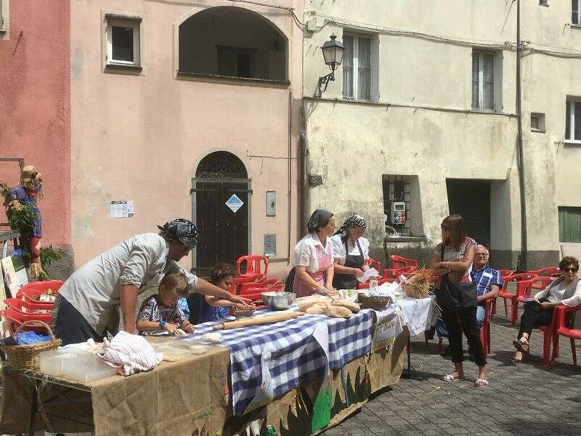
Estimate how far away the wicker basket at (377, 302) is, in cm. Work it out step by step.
Endpoints: (357, 298), (392, 302)
Physical size ≈ 31.6 cm
Size in the image = √((392 − 357)² + (302 − 298)²) = 35 px
Focal length ≈ 660 px
Distance from the camera = focal length × physical size ÷ size in the image = 660 × 31.6 ÷ 35 = 595.9 cm
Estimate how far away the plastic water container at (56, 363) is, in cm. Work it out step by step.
Endpoints: (39, 356), (71, 356)
Physical size ≈ 17.5 cm
Size in the image = 71 − 39 = 32 px
Distance from the camera = focal length × physical size ÷ size in the image = 660 × 17.5 ÷ 32 = 360.9 cm
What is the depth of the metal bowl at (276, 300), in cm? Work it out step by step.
Endpoints: (262, 298), (294, 298)
Physical size ≈ 27.6 cm
Size in the image = 294 − 262 = 32 px
Distance from the camera = focal length × physical size ÷ size in the image = 660 × 27.6 ÷ 32 = 569.2 cm
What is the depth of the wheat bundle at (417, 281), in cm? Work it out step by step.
Endpoints: (402, 283), (430, 283)
Physical size ≈ 29.8 cm
Size in the image = 430 − 402 = 28 px
Distance from the camera = focal length × physical size ÷ size in the image = 660 × 29.8 ÷ 28 = 702.4 cm
